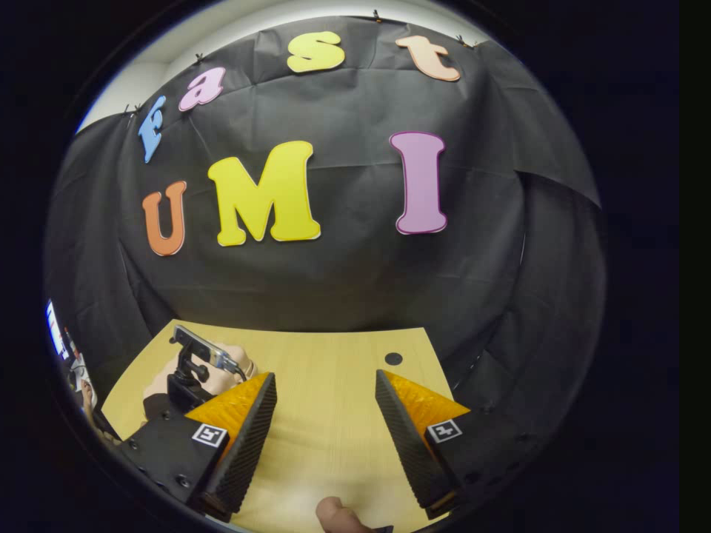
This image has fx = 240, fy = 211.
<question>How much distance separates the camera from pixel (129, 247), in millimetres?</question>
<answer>Maybe 757 millimetres.</answer>
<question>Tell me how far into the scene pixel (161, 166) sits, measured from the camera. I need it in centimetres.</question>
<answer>Depth: 64.2 centimetres.</answer>
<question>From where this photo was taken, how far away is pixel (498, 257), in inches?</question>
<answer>Depth: 29.4 inches.</answer>
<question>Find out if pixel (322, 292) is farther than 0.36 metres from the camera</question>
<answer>Yep.</answer>
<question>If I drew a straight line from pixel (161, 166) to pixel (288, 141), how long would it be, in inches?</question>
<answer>About 21.7 inches apart.</answer>
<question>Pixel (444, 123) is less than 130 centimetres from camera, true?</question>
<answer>Yep.</answer>
